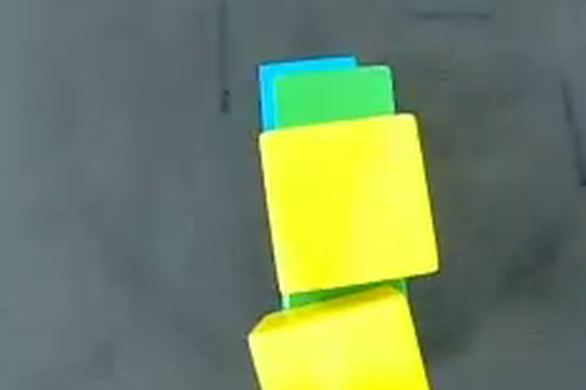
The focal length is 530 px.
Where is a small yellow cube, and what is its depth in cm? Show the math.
Location: (345, 184)
Endpoints: (335, 121), (360, 282)
Apparent size = sqrt((360 - 335)^2 + (282 - 121)^2) = 163 px
Actual size: about 3.0 cm
Distance = focal length * actual size / apparent size = 530 * 3.0 / 163 = 9.8 cm
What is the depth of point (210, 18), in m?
0.186
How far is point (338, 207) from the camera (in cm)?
9.6
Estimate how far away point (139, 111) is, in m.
0.181
